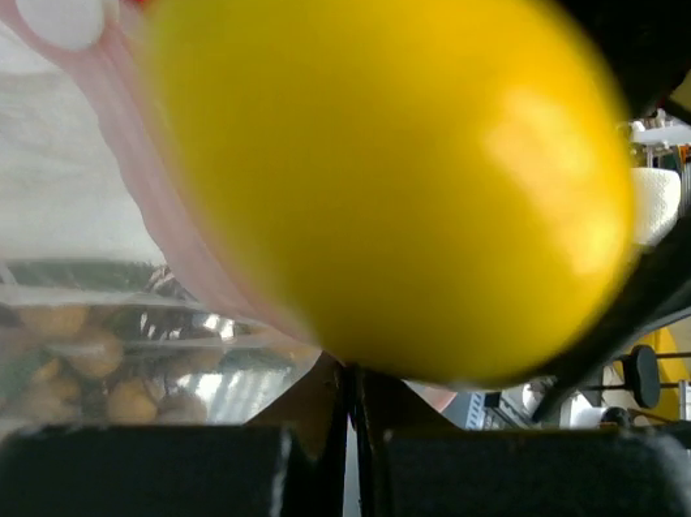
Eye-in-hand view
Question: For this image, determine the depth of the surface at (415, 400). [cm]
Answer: 9.3 centimetres

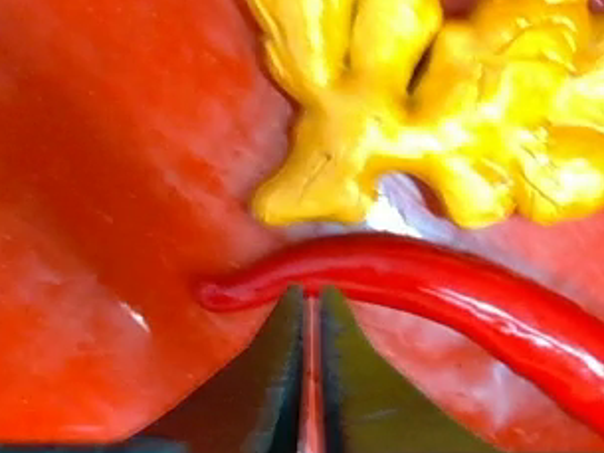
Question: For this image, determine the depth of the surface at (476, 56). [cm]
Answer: 20.1 centimetres

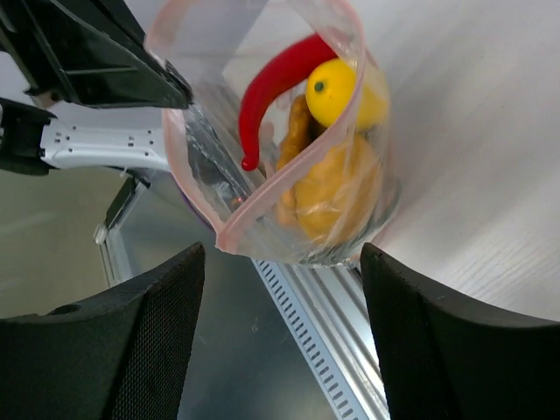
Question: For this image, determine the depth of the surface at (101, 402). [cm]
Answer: 7.2 centimetres

